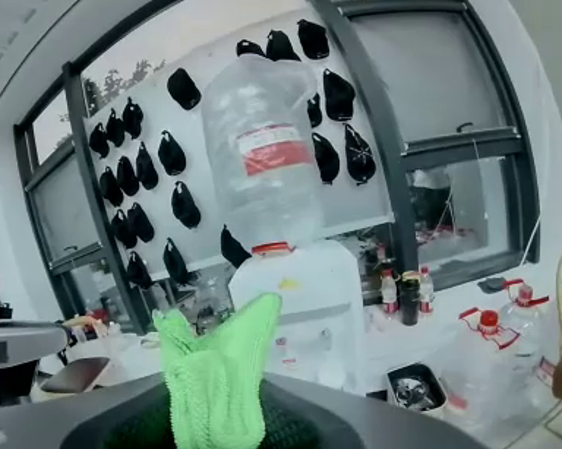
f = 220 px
The real-world distance between the spot at <237, 373> and the spot at <306, 84> is approximately 587 mm.
Along the camera's viewing axis, the spot at <344, 92> is 1005 mm out.
The camera is separated from the spot at <38, 116> by 1105 mm.
Seen from the camera, the spot at <306, 84> lies at a depth of 506 mm.
Between the spot at <100, 348> and the spot at <237, 373>, the one that lies farther from the camera is the spot at <100, 348>.
The camera sees the spot at <337, 367> at a depth of 526 mm.
A string stretched from the spot at <337, 367> to the spot at <92, 179> would measure 1603 mm.
